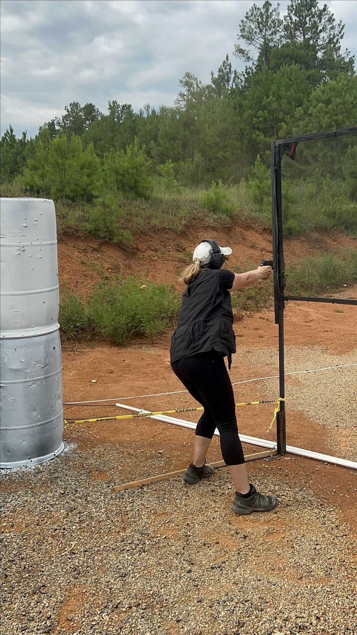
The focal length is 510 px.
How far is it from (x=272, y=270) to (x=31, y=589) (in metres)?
2.70

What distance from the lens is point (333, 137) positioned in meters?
3.49

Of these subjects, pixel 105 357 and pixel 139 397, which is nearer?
pixel 139 397

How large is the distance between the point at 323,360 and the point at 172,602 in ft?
17.8

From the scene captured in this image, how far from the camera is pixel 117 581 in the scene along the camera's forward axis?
2711 mm

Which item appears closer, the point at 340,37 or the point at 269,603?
the point at 269,603

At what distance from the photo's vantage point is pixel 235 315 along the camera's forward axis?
34.9 feet

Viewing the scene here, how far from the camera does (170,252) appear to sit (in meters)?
14.2

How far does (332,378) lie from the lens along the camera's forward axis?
6480 millimetres

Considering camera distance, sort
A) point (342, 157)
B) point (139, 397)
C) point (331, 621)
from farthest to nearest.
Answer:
point (139, 397)
point (342, 157)
point (331, 621)

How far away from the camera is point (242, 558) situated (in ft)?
9.35

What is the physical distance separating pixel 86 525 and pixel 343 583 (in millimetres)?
1554

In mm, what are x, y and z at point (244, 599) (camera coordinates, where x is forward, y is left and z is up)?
(2537, -331, -1401)

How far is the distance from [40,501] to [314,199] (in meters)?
2.94

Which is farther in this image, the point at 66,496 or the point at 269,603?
the point at 66,496

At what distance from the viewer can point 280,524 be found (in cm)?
318

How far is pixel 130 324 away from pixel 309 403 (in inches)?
146

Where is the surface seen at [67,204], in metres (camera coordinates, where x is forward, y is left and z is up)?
(13.37, 2.92, 2.95)

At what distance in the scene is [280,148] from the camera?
12.7ft

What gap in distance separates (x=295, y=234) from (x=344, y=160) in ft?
2.17

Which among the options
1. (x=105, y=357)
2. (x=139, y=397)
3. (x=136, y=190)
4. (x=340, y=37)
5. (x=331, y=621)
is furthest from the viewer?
(x=340, y=37)

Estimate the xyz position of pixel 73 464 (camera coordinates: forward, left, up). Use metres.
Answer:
(4.07, 0.84, -1.17)

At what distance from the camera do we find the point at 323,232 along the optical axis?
3.95m
